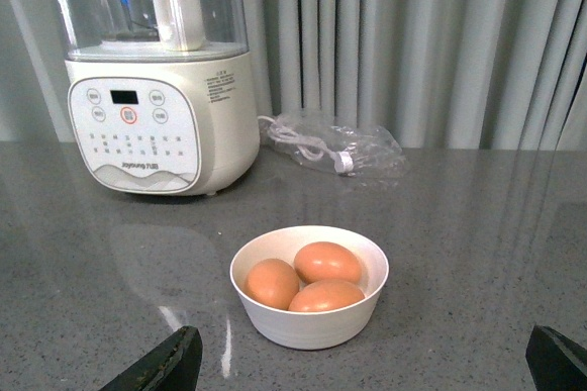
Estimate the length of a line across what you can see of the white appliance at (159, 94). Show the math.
Physical size ≈ 20.8 cm
Opposite edges: (69, 103), (251, 86)
Size in pixels = √((251 - 69)² + (103 - 86)²) = 183 px
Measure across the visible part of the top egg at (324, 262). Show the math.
Physical size ≈ 5.3 cm
Opposite edges: (294, 262), (359, 262)
Size in pixels = 359 - 294 = 65 px
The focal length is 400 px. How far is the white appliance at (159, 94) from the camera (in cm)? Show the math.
Depth = focal length · physical size / size in pixels = 400 · 20.8 / 183 = 45.5 cm
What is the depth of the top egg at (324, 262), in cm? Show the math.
Depth = focal length · physical size / size in pixels = 400 · 5.3 / 65 = 32.6 cm
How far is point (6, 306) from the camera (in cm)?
33.2
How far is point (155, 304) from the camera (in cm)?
33.4
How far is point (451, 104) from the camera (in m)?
0.701
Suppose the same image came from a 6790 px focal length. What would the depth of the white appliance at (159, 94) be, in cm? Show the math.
Depth = focal length · physical size / size in pixels = 6790 · 20.8 / 183 = 771.8 cm
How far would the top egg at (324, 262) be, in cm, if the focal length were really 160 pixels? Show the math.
Depth = focal length · physical size / size in pixels = 160 · 5.3 / 65 = 13.0 cm
